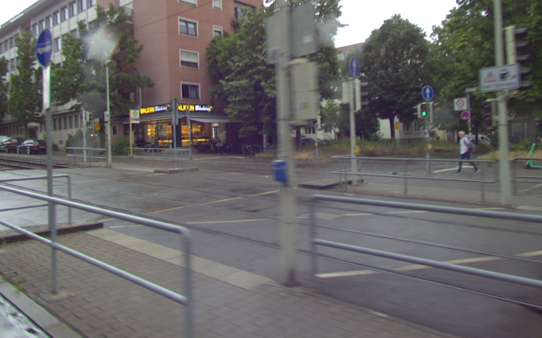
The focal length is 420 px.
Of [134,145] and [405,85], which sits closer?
[134,145]

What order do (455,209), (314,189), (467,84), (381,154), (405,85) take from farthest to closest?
1. (405,85)
2. (381,154)
3. (467,84)
4. (314,189)
5. (455,209)

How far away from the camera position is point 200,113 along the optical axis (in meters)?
35.8

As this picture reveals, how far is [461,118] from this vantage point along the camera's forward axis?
21.4 metres

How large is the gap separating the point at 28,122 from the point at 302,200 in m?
48.6

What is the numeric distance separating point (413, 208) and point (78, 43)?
112 feet

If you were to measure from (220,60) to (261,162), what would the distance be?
12.3 m

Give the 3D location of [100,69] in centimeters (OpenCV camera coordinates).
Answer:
(-1330, -755, 3217)

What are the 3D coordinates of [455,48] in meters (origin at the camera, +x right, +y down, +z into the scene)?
(9.15, -5.84, 20.85)

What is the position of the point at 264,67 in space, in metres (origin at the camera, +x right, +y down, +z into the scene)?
(-0.42, -6.27, 26.37)

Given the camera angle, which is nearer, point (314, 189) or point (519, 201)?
point (519, 201)

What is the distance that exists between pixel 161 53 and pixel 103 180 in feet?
74.7

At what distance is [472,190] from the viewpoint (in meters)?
11.2

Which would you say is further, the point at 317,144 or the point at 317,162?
the point at 317,144

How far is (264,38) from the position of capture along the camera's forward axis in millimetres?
4410

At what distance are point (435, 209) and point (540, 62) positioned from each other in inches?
671

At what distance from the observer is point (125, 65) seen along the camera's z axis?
123ft

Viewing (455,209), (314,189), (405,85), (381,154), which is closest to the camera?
(455,209)

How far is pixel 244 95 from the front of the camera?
27410 mm

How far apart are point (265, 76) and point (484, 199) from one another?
63.9ft

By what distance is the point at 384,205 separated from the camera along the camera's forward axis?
29.3 feet

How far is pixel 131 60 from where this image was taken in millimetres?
33622

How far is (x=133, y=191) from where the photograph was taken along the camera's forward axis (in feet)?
40.4
